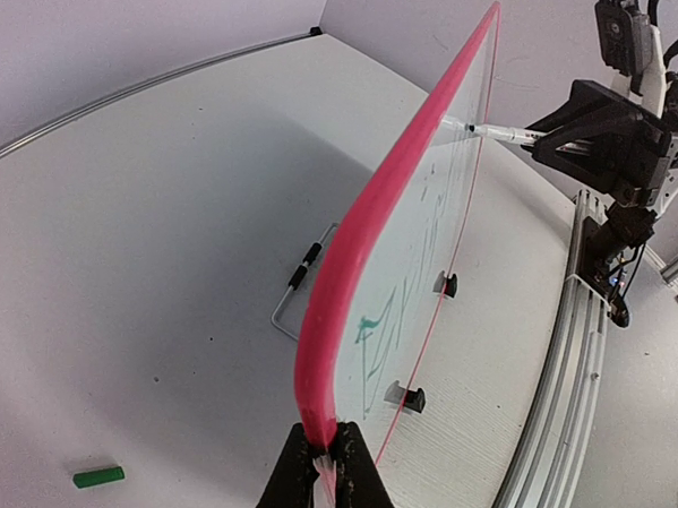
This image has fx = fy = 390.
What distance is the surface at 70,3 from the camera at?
around 33.9 centimeters
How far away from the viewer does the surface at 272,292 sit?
around 38.7 centimeters
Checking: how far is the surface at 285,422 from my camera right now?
around 31.4 centimeters
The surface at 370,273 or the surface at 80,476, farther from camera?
the surface at 80,476
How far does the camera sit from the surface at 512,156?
around 74.0 centimeters
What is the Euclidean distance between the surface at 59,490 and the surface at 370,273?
around 32.6 centimeters
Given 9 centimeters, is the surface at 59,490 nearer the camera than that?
no
